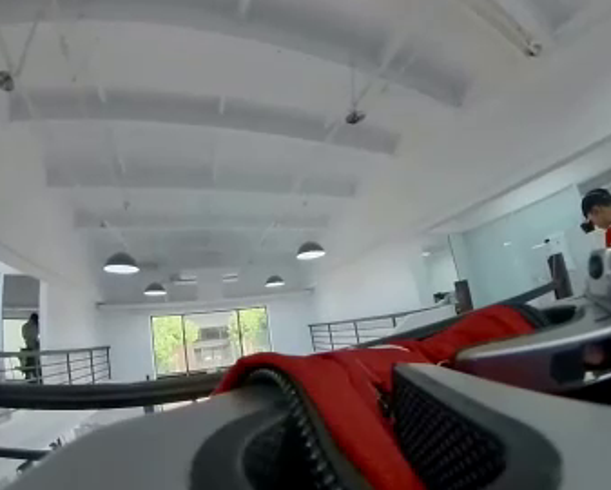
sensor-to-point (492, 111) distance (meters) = 2.8
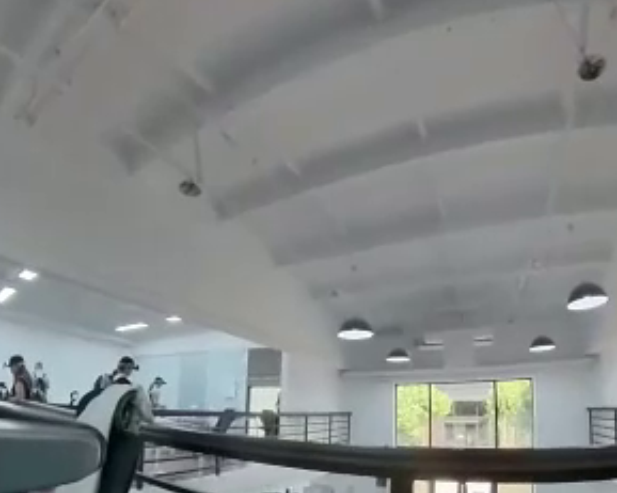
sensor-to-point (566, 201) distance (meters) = 4.1
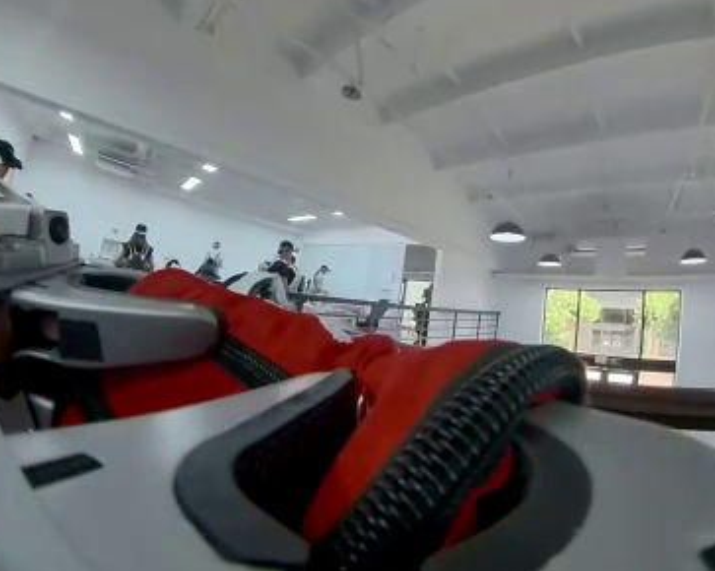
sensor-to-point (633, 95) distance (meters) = 2.4
